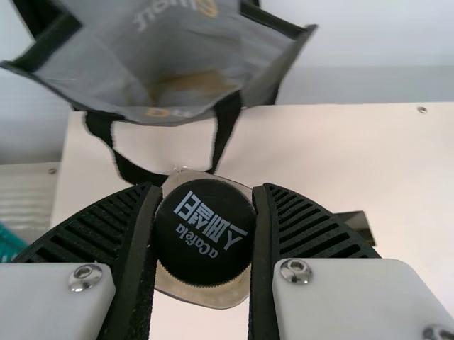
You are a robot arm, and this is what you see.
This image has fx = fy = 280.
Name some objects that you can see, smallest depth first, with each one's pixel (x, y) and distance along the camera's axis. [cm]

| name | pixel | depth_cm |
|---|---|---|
| teal plastic object | [10, 245] | 37.5 |
| gray tote bag | [150, 62] | 49.2 |

